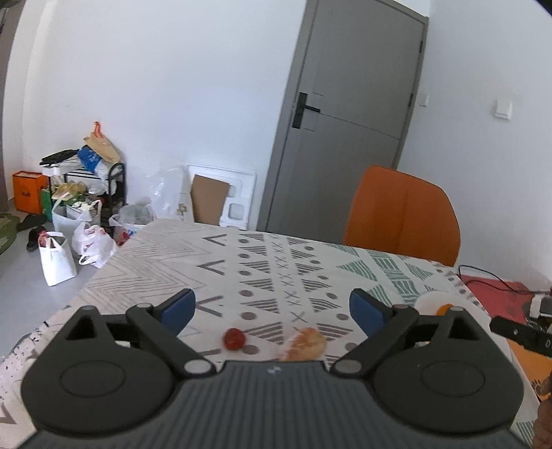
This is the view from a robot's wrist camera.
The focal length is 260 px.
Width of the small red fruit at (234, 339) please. I'd estimate 2.5 centimetres.
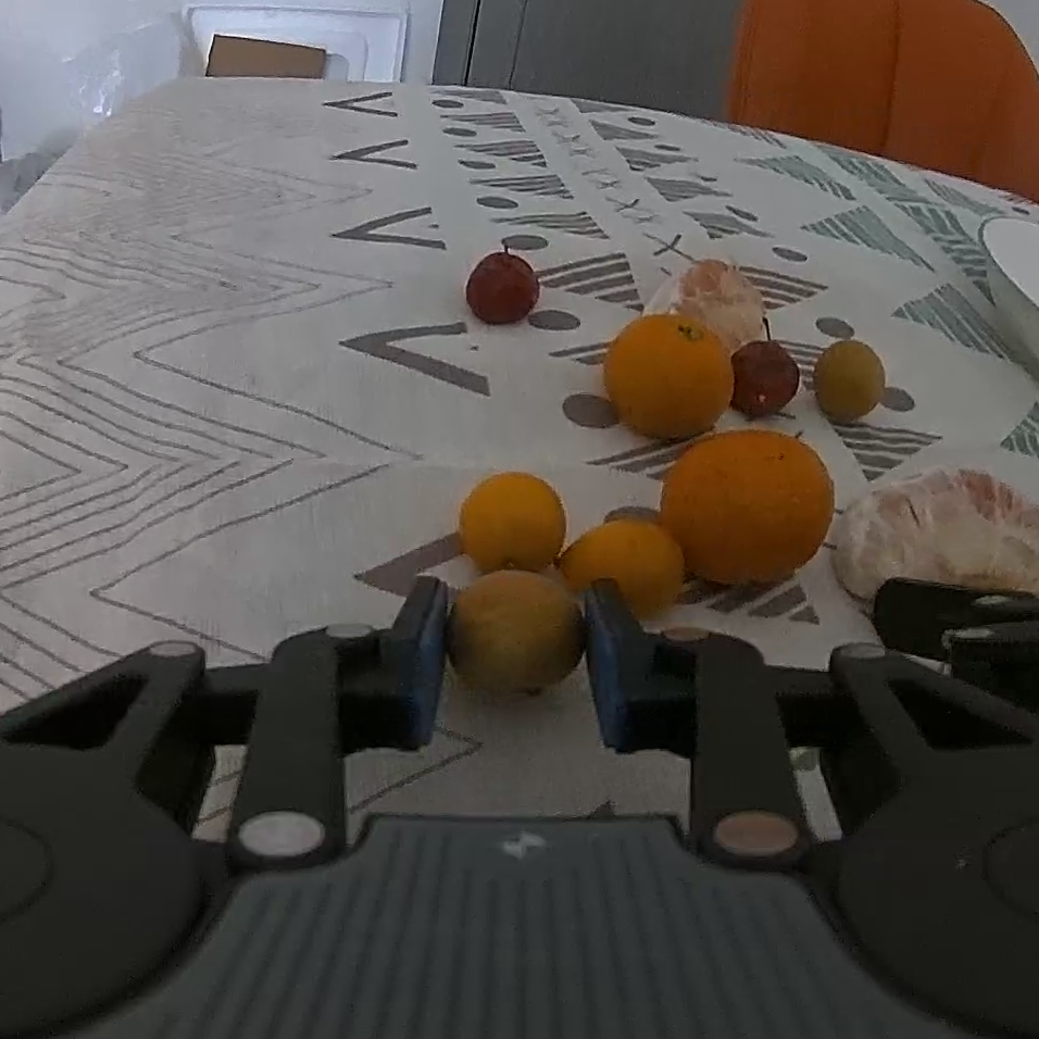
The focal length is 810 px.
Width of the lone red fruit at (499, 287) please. I'd estimate 2.6 centimetres.
